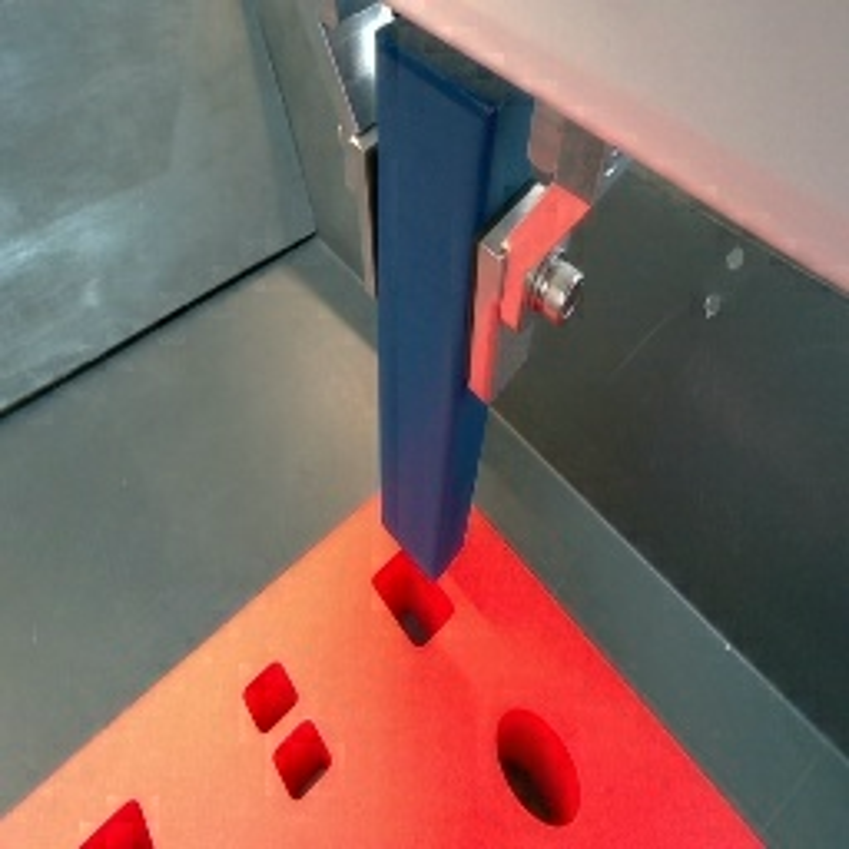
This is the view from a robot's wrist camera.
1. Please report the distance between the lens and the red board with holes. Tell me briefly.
215 mm from the camera.
